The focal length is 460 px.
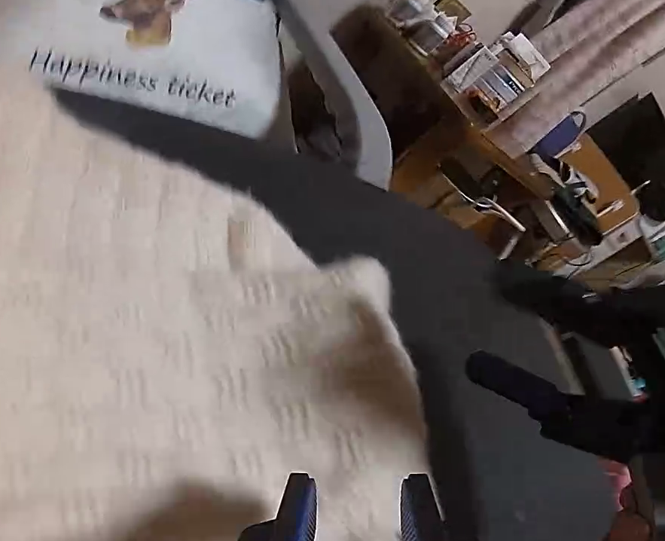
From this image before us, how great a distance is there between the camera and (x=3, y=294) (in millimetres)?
135

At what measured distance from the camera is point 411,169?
100.3cm

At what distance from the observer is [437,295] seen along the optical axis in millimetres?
381

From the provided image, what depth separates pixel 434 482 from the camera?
240mm

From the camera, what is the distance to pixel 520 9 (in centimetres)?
124.5

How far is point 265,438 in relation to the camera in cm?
17.4

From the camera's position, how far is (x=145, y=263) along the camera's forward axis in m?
0.191

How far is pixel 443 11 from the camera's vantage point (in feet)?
3.583

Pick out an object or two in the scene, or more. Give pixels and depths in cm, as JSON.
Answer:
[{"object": "cream knit sweater", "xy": [53, 304], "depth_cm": 14.9}, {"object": "pillow", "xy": [120, 32], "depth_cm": 46.6}]

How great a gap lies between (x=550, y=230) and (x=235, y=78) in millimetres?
1242

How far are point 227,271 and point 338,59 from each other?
527 millimetres

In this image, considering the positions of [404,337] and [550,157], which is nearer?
[404,337]

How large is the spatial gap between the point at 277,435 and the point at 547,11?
5.045 ft

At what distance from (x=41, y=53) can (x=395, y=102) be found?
3.404 feet

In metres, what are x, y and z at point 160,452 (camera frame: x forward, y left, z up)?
(0.143, 0.060, -0.060)

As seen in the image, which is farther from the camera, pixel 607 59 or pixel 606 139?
pixel 606 139

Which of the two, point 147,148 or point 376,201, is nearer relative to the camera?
point 147,148

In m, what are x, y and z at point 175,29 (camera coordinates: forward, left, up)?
(0.521, 0.202, 0.321)
